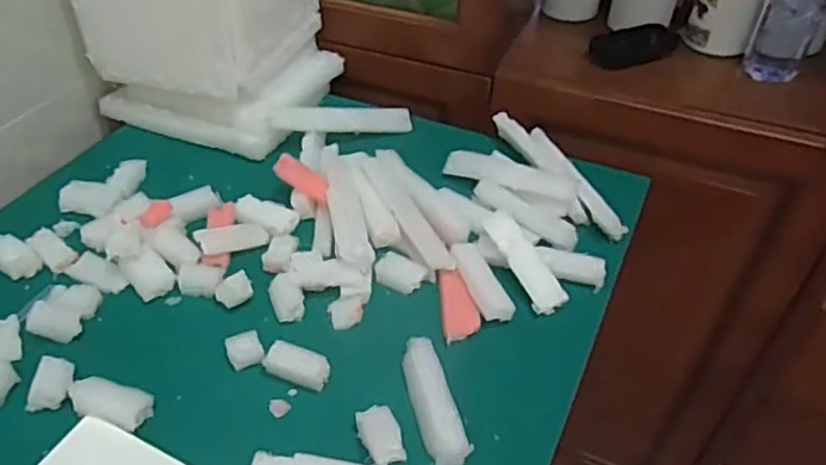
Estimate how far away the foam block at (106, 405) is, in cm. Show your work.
Endpoints: (68, 390), (152, 416)
Actual size ≈ 6.8 cm
Apparent size = √((152 − 68)² + (416 − 390)²) = 88 px
Focal length ≈ 690 px
Depth = focal length × actual size ÷ apparent size = 690 × 6.8 ÷ 88 = 53.3 cm
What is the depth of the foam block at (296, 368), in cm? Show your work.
Endpoints: (264, 355), (329, 378)
Actual size ≈ 5.5 cm
Apparent size = √((329 − 264)² + (378 − 355)²) = 69 px
Depth = focal length × actual size ÷ apparent size = 690 × 5.5 ÷ 69 = 55.0 cm
